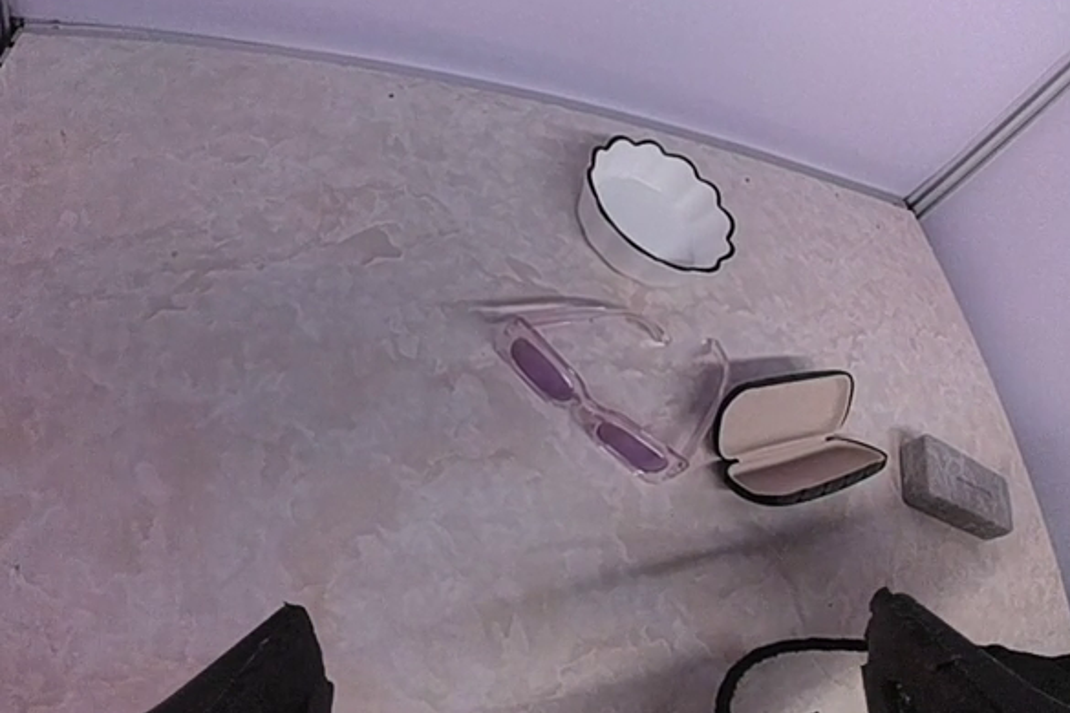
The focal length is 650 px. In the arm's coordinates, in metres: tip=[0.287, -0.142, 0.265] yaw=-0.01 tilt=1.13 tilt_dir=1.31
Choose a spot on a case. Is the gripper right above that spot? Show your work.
Case: at (787, 456)
Spot straight below the gripper: (363, 684)
Error right in the image ≈ 0.299 m
Error up in the image ≈ 0.181 m
Image right, in the arm's axes = (cos(yaw), sin(yaw)) = (cos(-0.01), sin(-0.01)) = (1.000, -0.010)
Image up, in the arm's axes = (-sin(yaw), cos(yaw)) = (0.010, 1.000)
Move = error right × image right + error up × image up = 0.299 × (1.000, -0.010) + 0.181 × (0.010, 1.000) = (0.301, 0.178) m
New position = tip + move = (0.287, -0.142) + (0.301, 0.178) = (0.588, 0.036) m
Distance to move = √(0.301² + 0.178²) = 0.350 m
Lined up (within 0.02 m)? 0.350 ≥ 0.02, so no
